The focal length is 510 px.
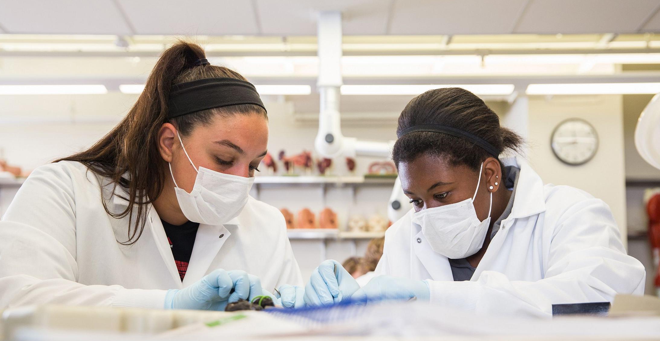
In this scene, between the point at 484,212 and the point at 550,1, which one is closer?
the point at 484,212

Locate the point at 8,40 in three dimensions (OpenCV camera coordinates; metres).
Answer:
(-3.65, -1.49, 5.78)

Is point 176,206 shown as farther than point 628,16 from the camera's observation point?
No

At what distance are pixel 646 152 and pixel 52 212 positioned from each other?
1.48 metres

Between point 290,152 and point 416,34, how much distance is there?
2.82 meters

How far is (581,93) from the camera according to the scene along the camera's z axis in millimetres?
4058

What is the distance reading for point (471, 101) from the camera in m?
1.69

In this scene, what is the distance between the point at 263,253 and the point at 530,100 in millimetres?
4892

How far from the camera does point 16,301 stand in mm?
1163

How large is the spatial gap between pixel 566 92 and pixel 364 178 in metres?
2.63

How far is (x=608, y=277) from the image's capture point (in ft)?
4.20

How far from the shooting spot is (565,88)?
4.00 meters

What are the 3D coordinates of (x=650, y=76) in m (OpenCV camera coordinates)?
(2.45, -0.72, 3.90)

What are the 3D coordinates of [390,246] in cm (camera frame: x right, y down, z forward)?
(23, 29, 196)

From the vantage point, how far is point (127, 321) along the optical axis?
614 mm

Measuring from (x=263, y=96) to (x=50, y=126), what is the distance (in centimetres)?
366

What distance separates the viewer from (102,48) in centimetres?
590

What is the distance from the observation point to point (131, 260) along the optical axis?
5.18ft

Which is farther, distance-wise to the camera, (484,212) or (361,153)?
(361,153)

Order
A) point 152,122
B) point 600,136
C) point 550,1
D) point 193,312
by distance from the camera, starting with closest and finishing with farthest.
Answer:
point 193,312 → point 152,122 → point 550,1 → point 600,136

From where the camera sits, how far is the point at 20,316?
0.54 meters

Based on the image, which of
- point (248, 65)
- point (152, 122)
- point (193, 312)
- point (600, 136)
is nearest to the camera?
point (193, 312)

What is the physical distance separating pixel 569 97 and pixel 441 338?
607 centimetres
